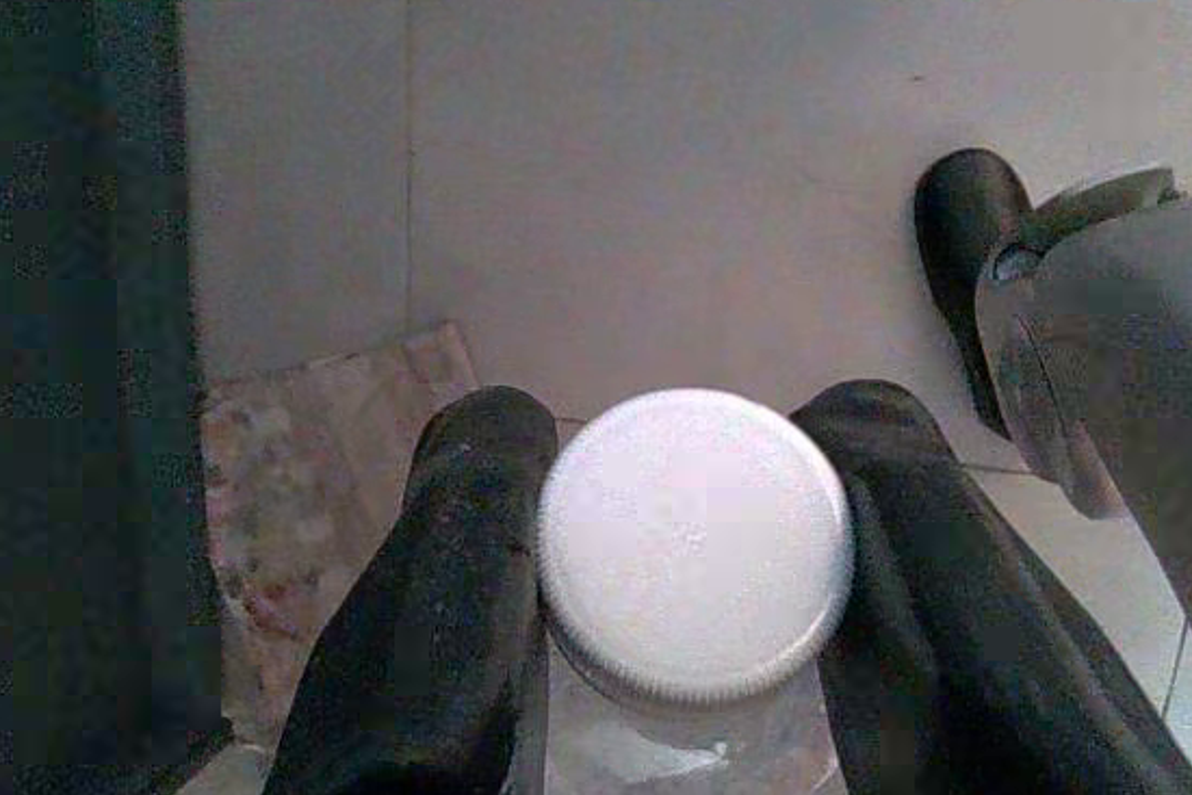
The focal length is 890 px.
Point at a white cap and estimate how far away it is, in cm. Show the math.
Position in the image: (696, 529)
Endpoints: (696, 391), (696, 705)
Apparent size = 705 - 391 = 314 px
True size: about 2.7 cm
Distance from the camera = focal length * true size / apparent size = 890 * 2.7 / 314 = 7.7 cm
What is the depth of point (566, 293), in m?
0.696
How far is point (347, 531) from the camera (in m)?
0.790
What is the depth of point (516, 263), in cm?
70.0
